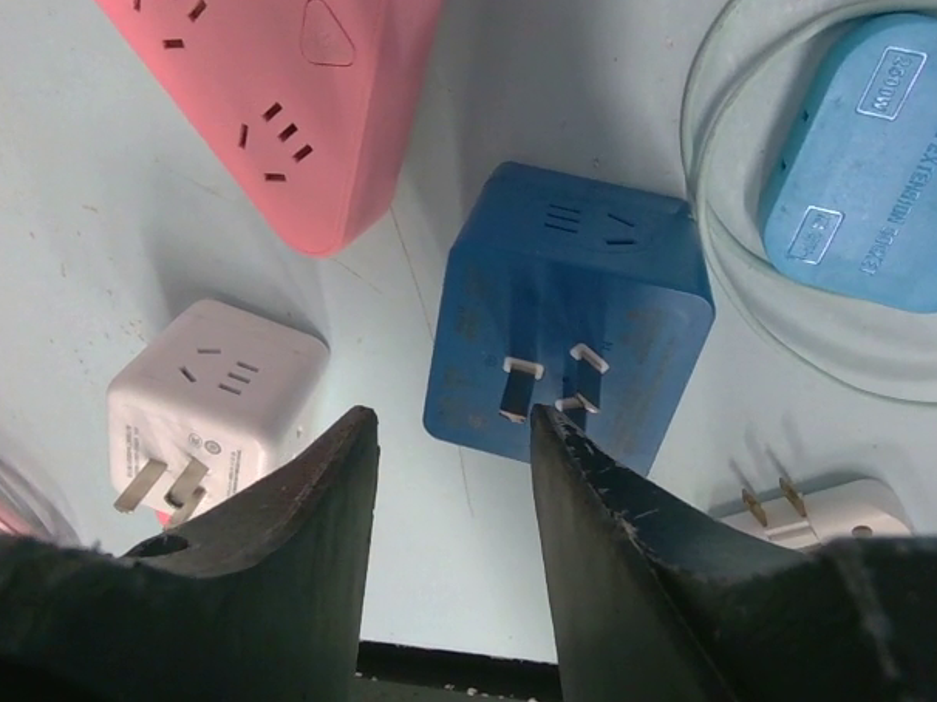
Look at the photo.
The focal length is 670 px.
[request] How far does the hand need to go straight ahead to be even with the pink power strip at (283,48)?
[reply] Approximately 7.3 cm.
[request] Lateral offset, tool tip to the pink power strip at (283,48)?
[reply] Probably 4.1 cm left.
